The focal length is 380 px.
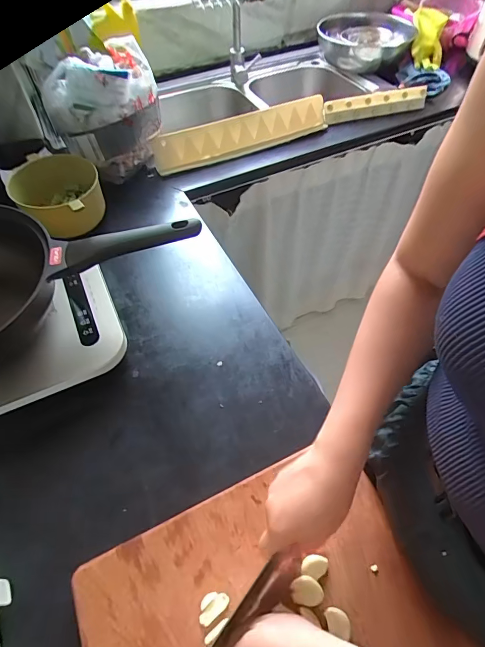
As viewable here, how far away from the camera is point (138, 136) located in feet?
2.670

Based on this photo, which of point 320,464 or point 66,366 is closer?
point 320,464

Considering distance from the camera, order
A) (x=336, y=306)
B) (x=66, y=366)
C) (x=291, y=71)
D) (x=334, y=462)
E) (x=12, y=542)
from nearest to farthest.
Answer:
(x=334, y=462), (x=12, y=542), (x=66, y=366), (x=291, y=71), (x=336, y=306)

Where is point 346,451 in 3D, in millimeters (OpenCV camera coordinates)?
(95, 117, 348)

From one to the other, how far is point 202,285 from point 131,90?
0.416 metres

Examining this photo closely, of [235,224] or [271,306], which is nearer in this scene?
[235,224]

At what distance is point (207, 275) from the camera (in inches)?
27.84

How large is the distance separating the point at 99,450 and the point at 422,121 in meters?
1.142

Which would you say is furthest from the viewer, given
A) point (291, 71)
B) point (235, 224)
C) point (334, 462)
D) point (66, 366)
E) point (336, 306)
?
point (336, 306)

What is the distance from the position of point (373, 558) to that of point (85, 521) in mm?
338

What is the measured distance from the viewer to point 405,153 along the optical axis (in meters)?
1.090

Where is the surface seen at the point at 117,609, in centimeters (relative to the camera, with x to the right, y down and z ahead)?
(-12.7, 28.9, 38.3)

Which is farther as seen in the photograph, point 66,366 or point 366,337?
point 66,366

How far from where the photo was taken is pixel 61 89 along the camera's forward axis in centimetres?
72.1

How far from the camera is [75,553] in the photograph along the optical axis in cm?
44.5

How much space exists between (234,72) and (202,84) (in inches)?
3.85

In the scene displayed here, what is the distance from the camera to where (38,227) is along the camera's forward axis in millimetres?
569

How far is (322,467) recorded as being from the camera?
1.142 feet

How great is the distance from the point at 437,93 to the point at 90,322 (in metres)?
1.148

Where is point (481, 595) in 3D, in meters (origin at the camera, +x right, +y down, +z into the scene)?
(0.196, 0.222, 0.309)

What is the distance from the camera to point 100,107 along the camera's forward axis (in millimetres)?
729

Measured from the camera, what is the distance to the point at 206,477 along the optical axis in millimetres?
488

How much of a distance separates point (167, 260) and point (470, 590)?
2.027 ft
